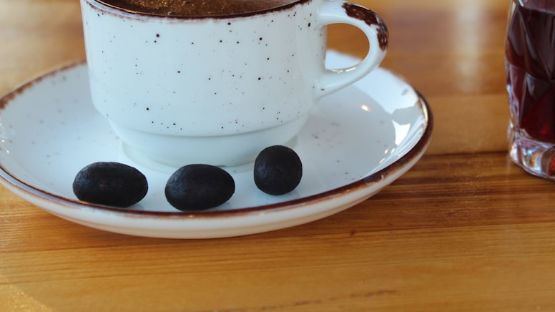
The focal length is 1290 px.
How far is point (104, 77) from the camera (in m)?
0.352
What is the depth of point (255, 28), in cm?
34.1
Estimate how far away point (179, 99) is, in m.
0.345
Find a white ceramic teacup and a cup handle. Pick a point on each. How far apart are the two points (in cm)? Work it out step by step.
White ceramic teacup: pixel (215, 63), depth ≈ 34.1 cm
Cup handle: pixel (367, 28), depth ≈ 35.7 cm
Difference in the image plane ≈ 4.1 cm
Depth difference = 35.7 − 34.1 = 1.6 cm
Total distance = √(difference in the image plane² + depth difference²) = √(4.1² + 1.6²) = 4.4 cm
